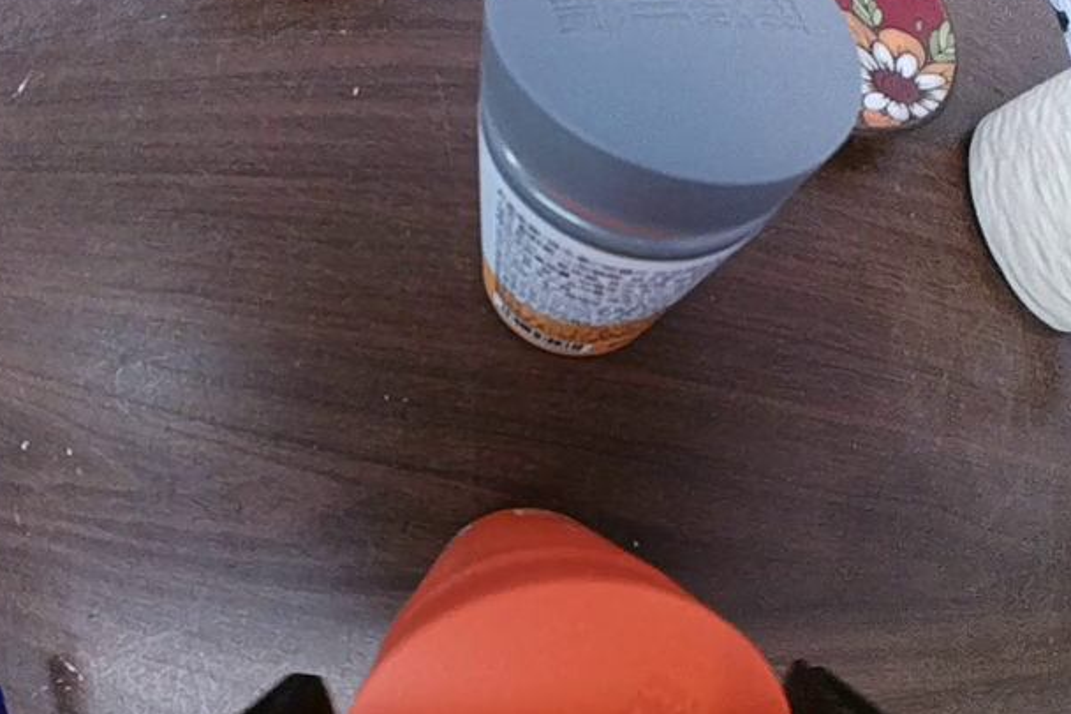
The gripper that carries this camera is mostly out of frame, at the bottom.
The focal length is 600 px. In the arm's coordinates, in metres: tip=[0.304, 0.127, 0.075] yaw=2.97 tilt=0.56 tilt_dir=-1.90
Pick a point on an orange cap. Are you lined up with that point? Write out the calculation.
Orange cap: at (552, 683)
Spot straight below the gripper: (534, 624)
Offset right in the picture ≈ -0.005 m (measured in the arm's xy plane; from this camera angle, the point appears right of the landing spot)
Offset up in the picture ≈ 0.021 m (measured in the arm's xy plane; from this camera angle, the point appears below the landing spot)
Picture right, in the arm's axes = (cos(yaw), sin(yaw)) = (cos(2.97), sin(2.97)) = (-0.985, 0.171)
Picture up, in the arm's axes = (-sin(yaw), cos(yaw)) = (-0.171, -0.985)
Move = offset right × picture right + offset up × picture up = -0.005 × (-0.985, 0.171) + 0.021 × (-0.171, -0.985) = (0.001, -0.022) m
Target = tip + move = (0.304, 0.127) + (0.001, -0.022) = (0.305, 0.105) m
Distance to move = √(0.001² + (-0.022)²) = 0.022 m
Lined up (within 0.02 m)? 0.022 ≥ 0.02, so no
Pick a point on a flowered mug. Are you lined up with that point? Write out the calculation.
Flowered mug: at (1038, 148)
Spot straight below the gripper: (534, 624)
Offset right in the picture ≈ 0.176 m
Offset up in the picture ≈ 0.144 m
Picture right, in the arm's axes = (cos(yaw), sin(yaw)) = (cos(2.97), sin(2.97)) = (-0.985, 0.171)
Picture up, in the arm's axes = (-sin(yaw), cos(yaw)) = (-0.171, -0.985)
Move = offset right × picture right + offset up × picture up = 0.176 × (-0.985, 0.171) + 0.144 × (-0.171, -0.985) = (-0.198, -0.112) m
Target = tip + move = (0.304, 0.127) + (-0.198, -0.112) = (0.106, 0.015) m
Distance to move = √((-0.198)² + (-0.112)²) = 0.227 m
Lined up (within 0.02 m)? 0.227 ≥ 0.02, so no
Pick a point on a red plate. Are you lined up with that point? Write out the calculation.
Red plate: at (893, 9)
Spot straight below the gripper: (534, 624)
Offset right in the picture ≈ 0.154 m
Offset up in the picture ≈ 0.226 m
Picture right, in the arm's axes = (cos(yaw), sin(yaw)) = (cos(2.97), sin(2.97)) = (-0.985, 0.171)
Picture up, in the arm's axes = (-sin(yaw), cos(yaw)) = (-0.171, -0.985)
Move = offset right × picture right + offset up × picture up = 0.154 × (-0.985, 0.171) + 0.226 × (-0.171, -0.985) = (-0.190, -0.196) m
Target = tip + move = (0.304, 0.127) + (-0.190, -0.196) = (0.114, -0.069) m
Distance to move = √((-0.190)² + (-0.196)²) = 0.273 m
Lined up (within 0.02 m)? 0.273 ≥ 0.02, so no
